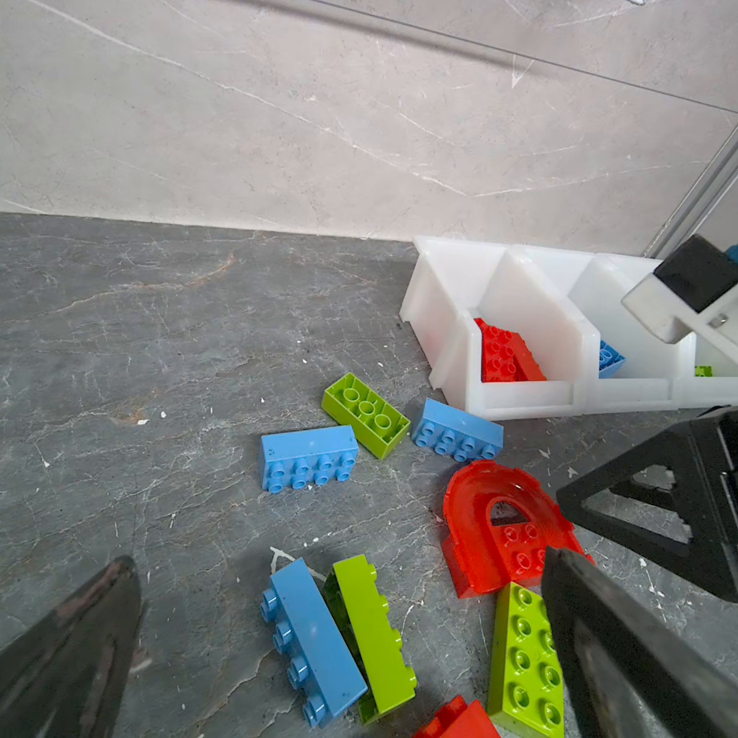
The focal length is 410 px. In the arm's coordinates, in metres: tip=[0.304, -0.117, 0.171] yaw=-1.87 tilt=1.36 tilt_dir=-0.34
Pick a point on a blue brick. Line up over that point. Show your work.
Blue brick: pixel (312, 639)
Going straight down, the gripper lands: below the image
Offset right in the image ≈ 0.009 m
Offset up in the image ≈ 0.031 m
Image right, in the arm's axes = (cos(yaw), sin(yaw)) = (cos(-1.87), sin(-1.87)) = (-0.295, -0.956)
Image up, in the arm's axes = (-sin(yaw), cos(yaw)) = (0.956, -0.295)
Move = offset right · image right + offset up · image up = 0.009 · (-0.295, -0.956) + 0.031 · (0.956, -0.295) = (0.027, -0.018) m
Goal = tip + move = (0.304, -0.117) + (0.027, -0.018) = (0.331, -0.135) m
Distance to move = √(0.027² + (-0.018)²) = 0.032 m
Lined up already (within 0.02 m)? 0.032 ≥ 0.02, so no
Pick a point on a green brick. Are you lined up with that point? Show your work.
Green brick: pixel (374, 633)
Going straight down, the gripper lands: below the image
Offset right in the image ≈ 0.040 m
Offset up in the image ≈ 0.035 m
Image right, in the arm's axes = (cos(yaw), sin(yaw)) = (cos(-1.87), sin(-1.87)) = (-0.295, -0.956)
Image up, in the arm's axes = (-sin(yaw), cos(yaw)) = (0.956, -0.295)
Move = offset right · image right + offset up · image up = 0.040 · (-0.295, -0.956) + 0.035 · (0.956, -0.295) = (0.022, -0.049) m
Goal = tip + move = (0.304, -0.117) + (0.022, -0.049) = (0.326, -0.166) m
Distance to move = √(0.022² + (-0.049)²) = 0.054 m
Lined up (within 0.02 m)? 0.054 ≥ 0.02, so no
